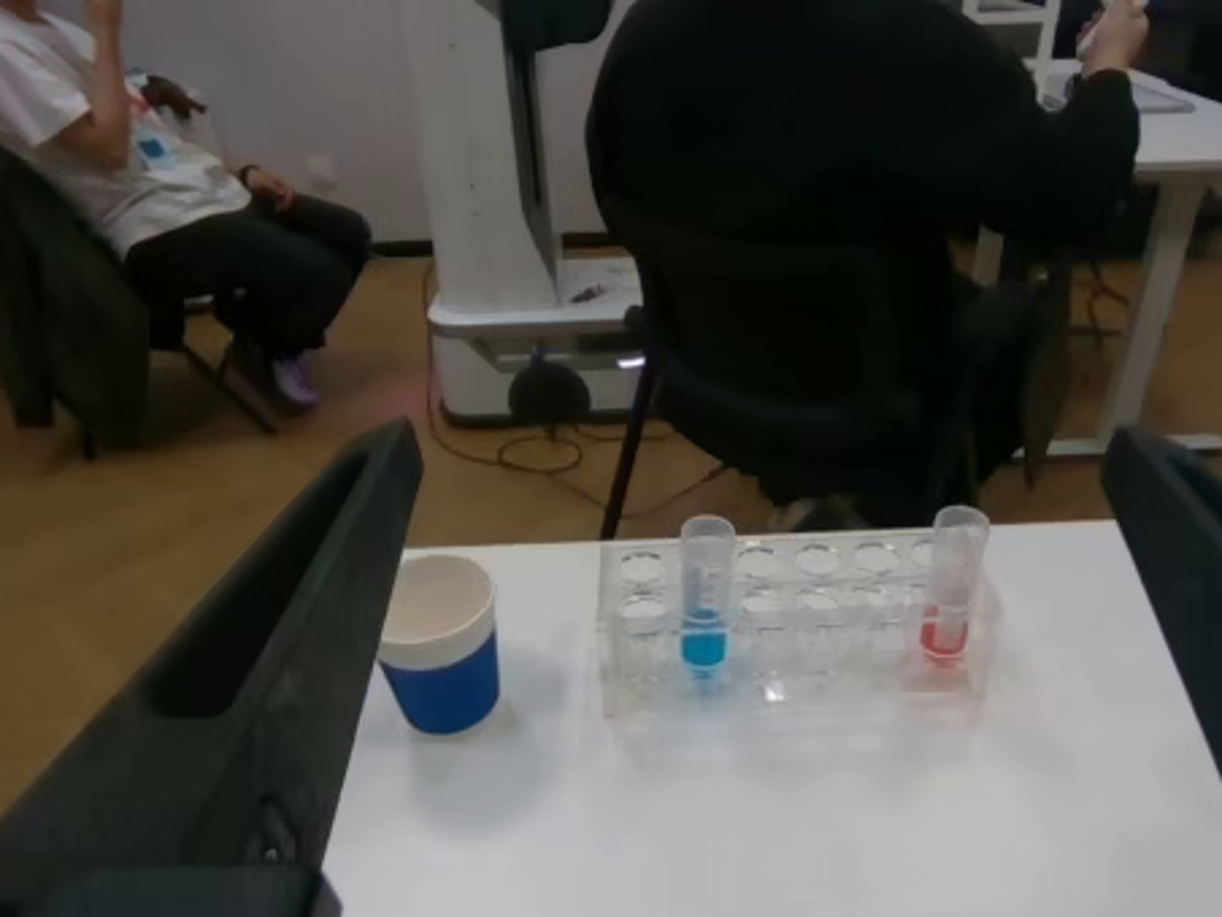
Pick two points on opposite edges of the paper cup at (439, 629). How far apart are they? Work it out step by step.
Real span ≈ 10.2 cm
Endpoints: (439, 558), (439, 734)
Apparent span = 734 - 558 = 176 px
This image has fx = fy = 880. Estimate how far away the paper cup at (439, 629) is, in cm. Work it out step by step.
Depth = focal length × real span / apparent span = 880 × 10.2 / 176 = 51.0 cm
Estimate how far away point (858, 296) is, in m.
1.054
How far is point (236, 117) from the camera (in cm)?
300.9
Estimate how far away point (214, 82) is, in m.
2.940
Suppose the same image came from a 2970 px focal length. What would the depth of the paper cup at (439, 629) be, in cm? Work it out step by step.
Depth = focal length × real span / apparent span = 2970 × 10.2 / 176 = 172.1 cm
